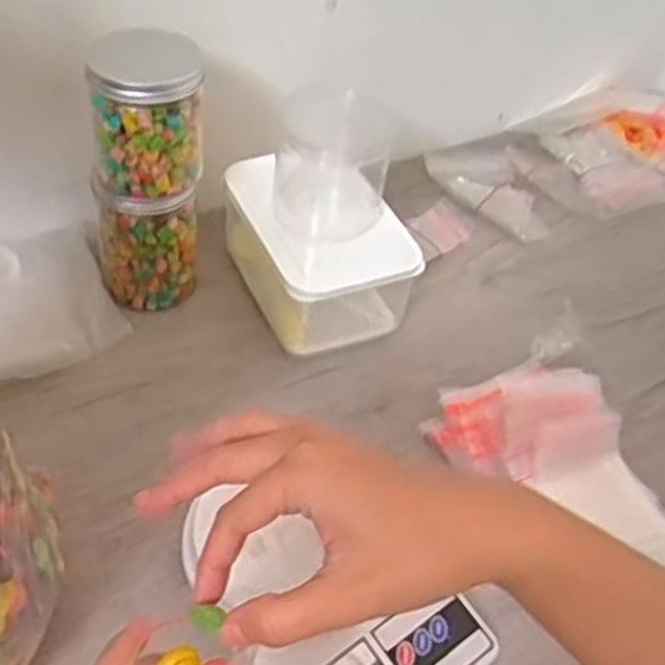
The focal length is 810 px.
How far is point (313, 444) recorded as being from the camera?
0.299m

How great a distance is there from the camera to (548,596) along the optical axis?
0.298 meters

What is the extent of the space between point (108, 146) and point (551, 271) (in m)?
0.476

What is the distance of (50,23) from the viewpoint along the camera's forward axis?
0.629 meters

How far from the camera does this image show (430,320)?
0.794 m

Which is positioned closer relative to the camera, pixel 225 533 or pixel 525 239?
pixel 225 533

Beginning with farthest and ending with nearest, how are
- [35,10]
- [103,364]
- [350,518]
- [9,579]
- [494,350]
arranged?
[494,350]
[103,364]
[35,10]
[9,579]
[350,518]

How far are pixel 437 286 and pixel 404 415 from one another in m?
0.174

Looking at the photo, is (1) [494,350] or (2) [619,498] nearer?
(2) [619,498]

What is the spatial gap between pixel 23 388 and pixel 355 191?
340 mm

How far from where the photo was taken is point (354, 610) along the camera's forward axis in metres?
0.276

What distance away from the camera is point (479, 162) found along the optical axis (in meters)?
0.940

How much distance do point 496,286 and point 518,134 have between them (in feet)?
0.721

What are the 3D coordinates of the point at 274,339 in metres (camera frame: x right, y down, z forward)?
(-0.053, 0.006, 0.731)

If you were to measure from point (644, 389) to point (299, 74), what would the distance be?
441 mm

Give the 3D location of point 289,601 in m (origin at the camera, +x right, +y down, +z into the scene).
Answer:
(-0.015, 0.092, 0.278)

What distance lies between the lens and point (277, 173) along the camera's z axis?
0.701 m

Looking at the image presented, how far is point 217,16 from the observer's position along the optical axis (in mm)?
753

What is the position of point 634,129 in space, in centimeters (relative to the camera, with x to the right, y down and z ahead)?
(37.0, -25.0, 102.6)

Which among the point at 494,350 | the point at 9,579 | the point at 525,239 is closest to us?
the point at 9,579

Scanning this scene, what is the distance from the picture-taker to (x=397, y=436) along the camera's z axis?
68.9 centimetres

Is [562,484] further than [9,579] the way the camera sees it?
Yes
